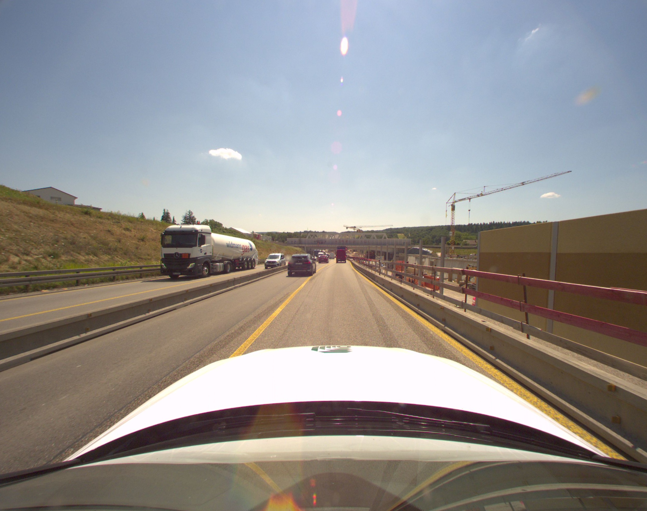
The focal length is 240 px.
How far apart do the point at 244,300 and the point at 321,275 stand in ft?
32.0

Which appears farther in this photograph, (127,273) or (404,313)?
(127,273)

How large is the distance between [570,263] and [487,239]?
5030 mm

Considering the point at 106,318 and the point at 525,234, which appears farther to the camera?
the point at 525,234

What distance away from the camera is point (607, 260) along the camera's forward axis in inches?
309

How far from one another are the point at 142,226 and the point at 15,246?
1615 cm

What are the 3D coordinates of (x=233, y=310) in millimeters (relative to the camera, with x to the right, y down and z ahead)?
(-2614, 1542, 6685)

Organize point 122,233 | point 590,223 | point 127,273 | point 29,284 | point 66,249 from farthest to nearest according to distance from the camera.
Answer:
1. point 122,233
2. point 66,249
3. point 127,273
4. point 29,284
5. point 590,223

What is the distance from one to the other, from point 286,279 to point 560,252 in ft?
43.4

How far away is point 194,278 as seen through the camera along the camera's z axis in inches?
653

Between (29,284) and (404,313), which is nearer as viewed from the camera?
(404,313)

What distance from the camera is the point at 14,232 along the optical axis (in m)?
15.6

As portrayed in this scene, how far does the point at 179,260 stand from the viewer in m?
16.1

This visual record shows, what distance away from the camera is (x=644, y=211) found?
22.8ft

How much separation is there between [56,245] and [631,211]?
29462 mm

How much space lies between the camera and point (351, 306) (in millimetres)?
7042

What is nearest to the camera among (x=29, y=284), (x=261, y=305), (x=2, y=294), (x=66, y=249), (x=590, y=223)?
(x=261, y=305)

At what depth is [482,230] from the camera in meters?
14.4

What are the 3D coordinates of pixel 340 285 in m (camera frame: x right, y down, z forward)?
(0.63, 1.54, 12.11)

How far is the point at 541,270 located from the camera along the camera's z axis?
10341 mm

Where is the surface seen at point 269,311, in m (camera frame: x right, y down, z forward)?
(-1.59, 1.53, 6.55)

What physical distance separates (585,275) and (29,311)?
17.8 m

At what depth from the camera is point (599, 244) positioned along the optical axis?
811 centimetres
